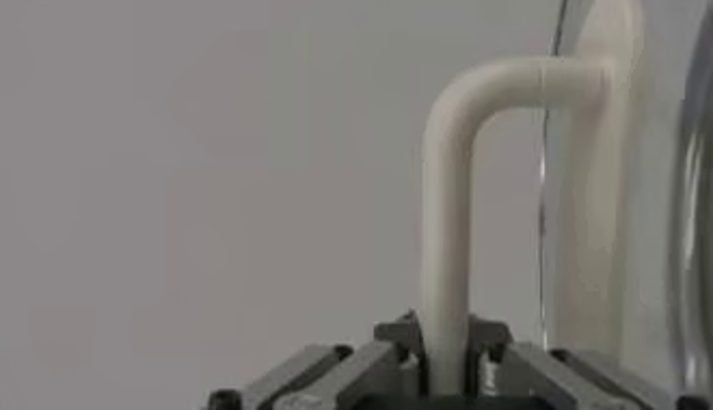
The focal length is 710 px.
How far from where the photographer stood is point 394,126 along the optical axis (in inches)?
21.65

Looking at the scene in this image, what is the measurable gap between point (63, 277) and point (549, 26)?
17.16 inches

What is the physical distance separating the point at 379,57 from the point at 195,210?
19.0cm

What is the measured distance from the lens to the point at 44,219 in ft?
1.935

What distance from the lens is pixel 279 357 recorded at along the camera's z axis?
0.600 m

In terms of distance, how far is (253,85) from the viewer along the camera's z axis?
0.553 m

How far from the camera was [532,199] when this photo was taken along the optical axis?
1.830 ft

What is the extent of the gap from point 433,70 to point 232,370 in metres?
0.295

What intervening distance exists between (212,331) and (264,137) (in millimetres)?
167

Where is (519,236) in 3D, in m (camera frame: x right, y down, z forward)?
(0.131, 0.024, 0.561)

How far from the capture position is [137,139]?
0.570 metres

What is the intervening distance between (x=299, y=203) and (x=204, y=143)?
88 mm

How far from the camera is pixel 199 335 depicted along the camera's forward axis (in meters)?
0.601

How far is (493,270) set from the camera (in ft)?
1.875

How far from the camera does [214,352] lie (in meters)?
0.604

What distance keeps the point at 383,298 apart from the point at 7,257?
1.003 feet

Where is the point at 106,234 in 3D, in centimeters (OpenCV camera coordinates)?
(-19.8, 2.2, 58.9)

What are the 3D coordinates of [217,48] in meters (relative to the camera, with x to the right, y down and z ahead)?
(-0.106, -0.121, 0.549)
